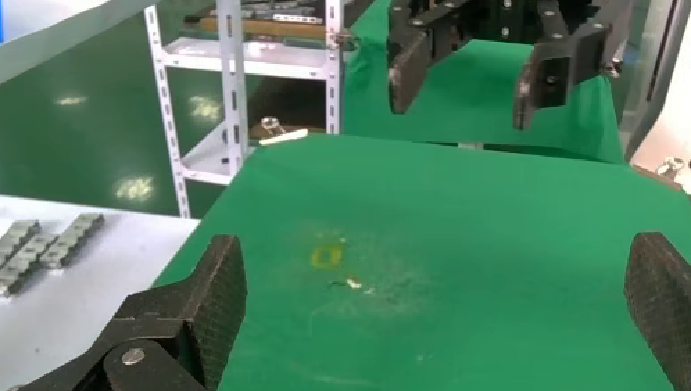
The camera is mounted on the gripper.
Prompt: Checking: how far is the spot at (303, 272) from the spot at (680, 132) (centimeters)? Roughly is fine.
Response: 140 cm

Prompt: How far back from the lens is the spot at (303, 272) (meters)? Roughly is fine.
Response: 0.61 m

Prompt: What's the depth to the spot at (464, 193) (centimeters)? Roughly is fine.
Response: 74 cm

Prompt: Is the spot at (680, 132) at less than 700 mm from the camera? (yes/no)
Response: no

